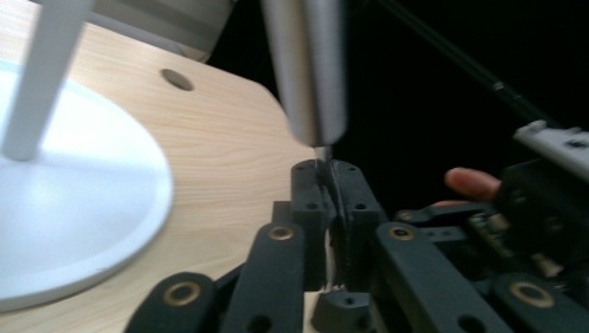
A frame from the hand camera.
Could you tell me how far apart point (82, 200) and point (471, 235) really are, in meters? Close to 0.247 m.
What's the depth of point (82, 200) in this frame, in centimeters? Maybe 20.6 cm.
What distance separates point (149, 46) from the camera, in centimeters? Looks like 45.4 cm.
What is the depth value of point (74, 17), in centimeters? I'd say 15.5 cm.
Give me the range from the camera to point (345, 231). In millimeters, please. Depth: 81 mm.
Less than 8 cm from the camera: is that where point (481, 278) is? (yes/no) No.
